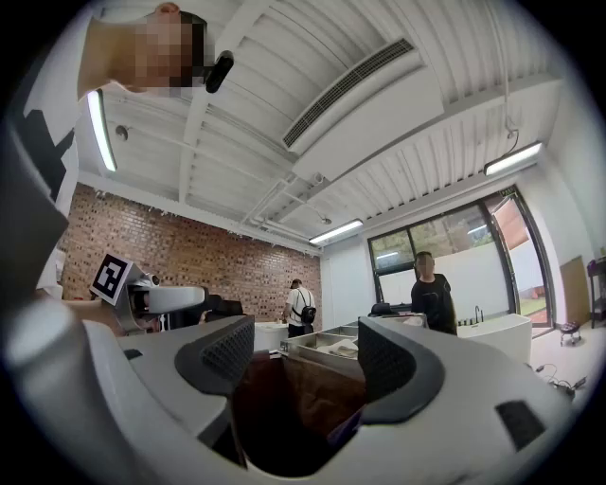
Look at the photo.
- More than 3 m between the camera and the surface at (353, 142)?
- Nope.
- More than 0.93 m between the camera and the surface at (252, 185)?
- Yep.
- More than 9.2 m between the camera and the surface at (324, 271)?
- Nope.
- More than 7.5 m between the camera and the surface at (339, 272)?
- Nope.
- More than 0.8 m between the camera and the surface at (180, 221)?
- Yep.
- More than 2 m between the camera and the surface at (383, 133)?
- Nope.
